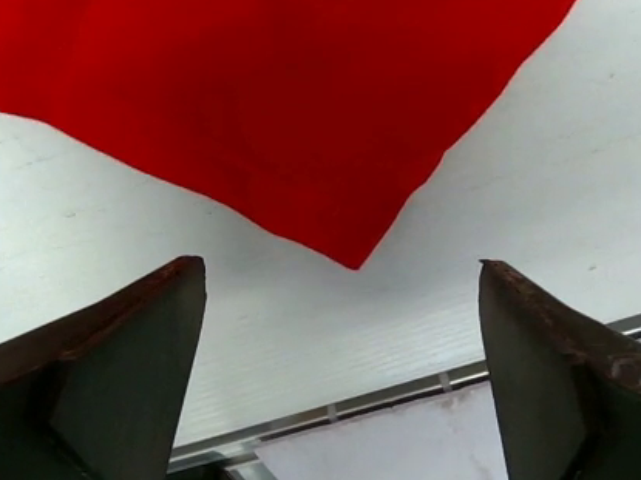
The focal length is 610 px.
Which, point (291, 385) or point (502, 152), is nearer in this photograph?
point (502, 152)

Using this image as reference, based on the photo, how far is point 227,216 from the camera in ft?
0.684

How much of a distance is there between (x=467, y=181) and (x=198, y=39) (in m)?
0.099

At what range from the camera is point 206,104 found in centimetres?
17.9

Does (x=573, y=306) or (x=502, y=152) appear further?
(x=573, y=306)

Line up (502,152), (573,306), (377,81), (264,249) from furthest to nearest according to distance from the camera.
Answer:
(573,306), (264,249), (502,152), (377,81)

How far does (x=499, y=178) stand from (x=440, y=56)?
0.172 ft

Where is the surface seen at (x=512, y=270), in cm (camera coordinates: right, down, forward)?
(4.2, 0.7, 13.1)

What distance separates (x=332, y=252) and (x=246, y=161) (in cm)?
4.6

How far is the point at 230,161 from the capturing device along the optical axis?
0.192 m

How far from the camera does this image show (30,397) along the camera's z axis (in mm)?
77

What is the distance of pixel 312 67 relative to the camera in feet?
0.567

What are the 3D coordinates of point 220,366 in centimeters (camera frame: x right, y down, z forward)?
(-4.1, 5.2, 25.6)

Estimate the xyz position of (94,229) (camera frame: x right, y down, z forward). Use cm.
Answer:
(-7.6, -0.4, 20.9)

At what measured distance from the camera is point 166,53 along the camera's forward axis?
0.554ft

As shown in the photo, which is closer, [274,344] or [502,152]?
[502,152]

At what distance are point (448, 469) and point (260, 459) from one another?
0.316 feet

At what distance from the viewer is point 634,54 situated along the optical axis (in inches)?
7.01

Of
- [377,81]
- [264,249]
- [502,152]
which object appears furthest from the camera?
[264,249]

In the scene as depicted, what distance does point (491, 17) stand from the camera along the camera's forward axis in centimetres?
16.6

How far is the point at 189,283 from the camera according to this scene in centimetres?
14.1

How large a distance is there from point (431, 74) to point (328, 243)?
6.9 centimetres

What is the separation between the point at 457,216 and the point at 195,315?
10.6 cm
